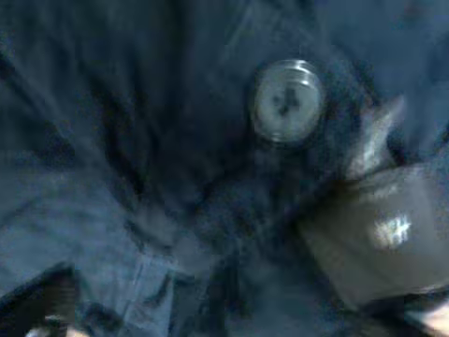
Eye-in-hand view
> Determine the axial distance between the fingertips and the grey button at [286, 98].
roughly 4.9 cm
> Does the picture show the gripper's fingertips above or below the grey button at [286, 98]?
below
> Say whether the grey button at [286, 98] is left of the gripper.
no
